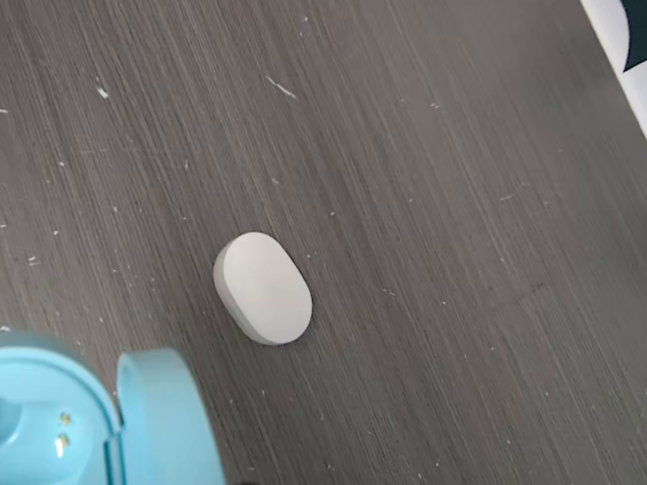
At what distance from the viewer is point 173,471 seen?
70 millimetres

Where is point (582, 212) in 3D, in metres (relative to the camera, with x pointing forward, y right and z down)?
(0.468, 0.196, -0.024)

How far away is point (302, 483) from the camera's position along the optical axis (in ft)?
0.984

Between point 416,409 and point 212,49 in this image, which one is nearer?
point 212,49

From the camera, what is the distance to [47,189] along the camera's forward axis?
257mm

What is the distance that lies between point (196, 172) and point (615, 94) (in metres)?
0.406

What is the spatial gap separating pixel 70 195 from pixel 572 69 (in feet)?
1.428

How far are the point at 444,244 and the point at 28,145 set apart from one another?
0.274 m

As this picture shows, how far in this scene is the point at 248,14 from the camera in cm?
34.4

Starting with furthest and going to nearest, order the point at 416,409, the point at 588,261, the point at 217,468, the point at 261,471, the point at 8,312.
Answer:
the point at 588,261, the point at 416,409, the point at 261,471, the point at 8,312, the point at 217,468

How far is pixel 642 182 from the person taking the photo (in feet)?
1.695

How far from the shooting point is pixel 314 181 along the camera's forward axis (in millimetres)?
343

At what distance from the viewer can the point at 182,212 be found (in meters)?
0.293

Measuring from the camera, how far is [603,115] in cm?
51.0

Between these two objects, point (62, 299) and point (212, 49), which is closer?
point (62, 299)

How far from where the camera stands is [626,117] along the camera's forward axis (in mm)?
527

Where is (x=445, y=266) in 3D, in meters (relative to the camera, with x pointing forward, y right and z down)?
(0.384, 0.077, 0.014)

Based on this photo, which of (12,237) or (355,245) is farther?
(355,245)

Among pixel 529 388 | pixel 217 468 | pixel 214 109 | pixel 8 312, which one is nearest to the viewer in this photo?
pixel 217 468

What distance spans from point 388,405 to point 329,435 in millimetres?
44

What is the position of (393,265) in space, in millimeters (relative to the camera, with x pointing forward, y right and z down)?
(362, 41, 13)

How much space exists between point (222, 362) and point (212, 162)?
0.109 meters

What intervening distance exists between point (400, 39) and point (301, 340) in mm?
228
